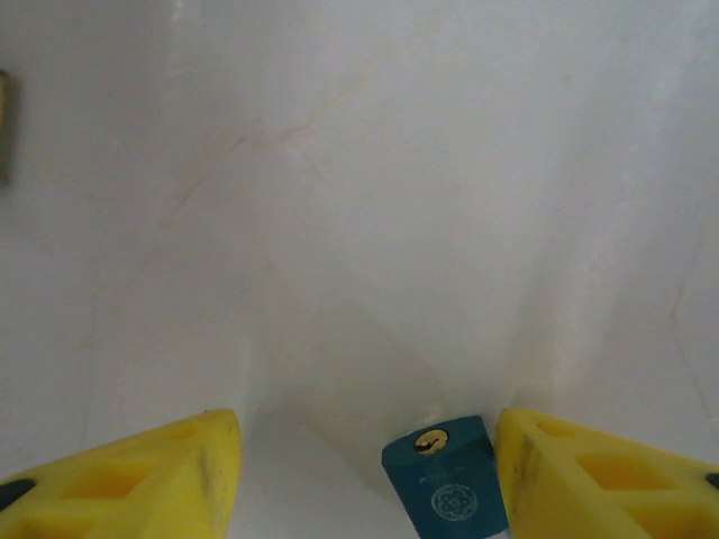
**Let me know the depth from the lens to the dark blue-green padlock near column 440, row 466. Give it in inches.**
3.8 inches

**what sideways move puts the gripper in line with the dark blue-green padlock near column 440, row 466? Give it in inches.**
0.6 inches right

